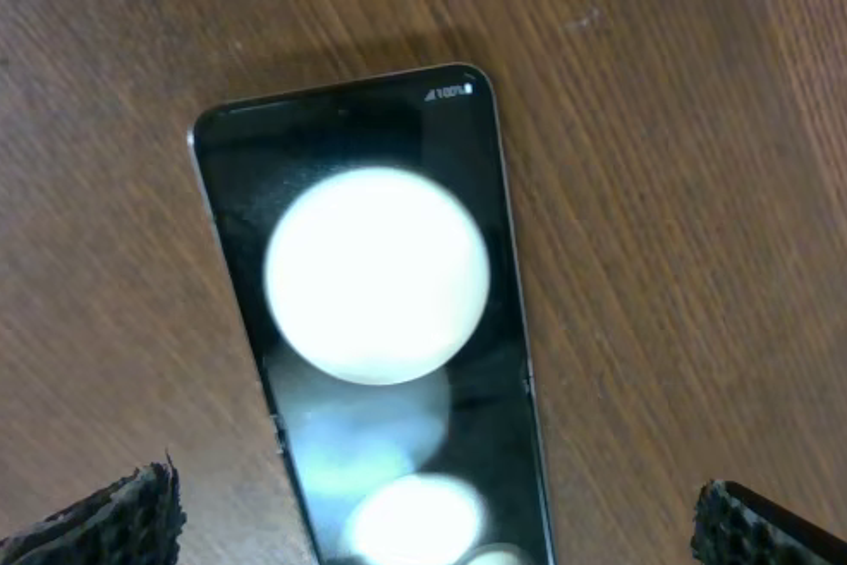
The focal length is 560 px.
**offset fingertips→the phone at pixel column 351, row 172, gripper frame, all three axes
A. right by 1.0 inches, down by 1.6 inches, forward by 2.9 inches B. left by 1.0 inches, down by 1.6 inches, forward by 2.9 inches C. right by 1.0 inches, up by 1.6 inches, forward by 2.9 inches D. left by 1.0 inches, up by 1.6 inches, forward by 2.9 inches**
D

